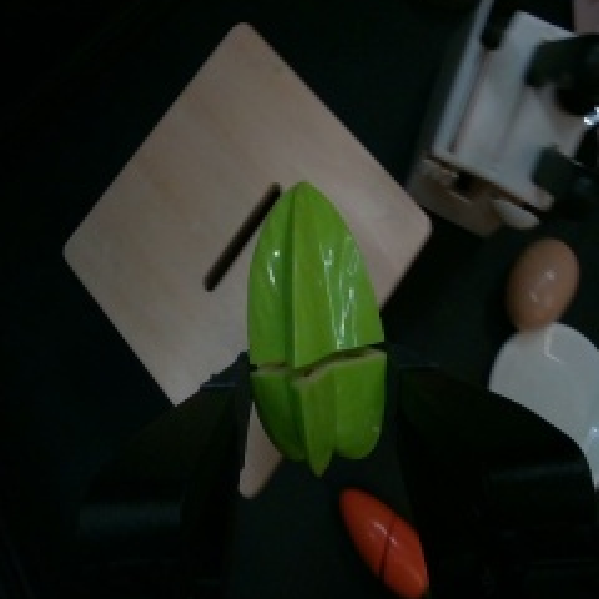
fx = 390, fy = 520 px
**Question:** Compute the depth of point column 285, row 123 in camera coordinates.
**Answer:** ~0.260 metres.

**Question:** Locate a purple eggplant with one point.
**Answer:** Not visible.

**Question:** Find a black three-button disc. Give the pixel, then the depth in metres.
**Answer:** Black three-button disc not visible.

**Question:** quick q: the white round disc under 0.5 metres from the cam?
**Answer:** Yes.

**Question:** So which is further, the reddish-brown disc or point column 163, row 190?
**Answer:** Can't see any reddish-brown disc.

**Question:** Give me the range from the camera to point column 293, row 143.
**Answer:** ~0.258 metres.

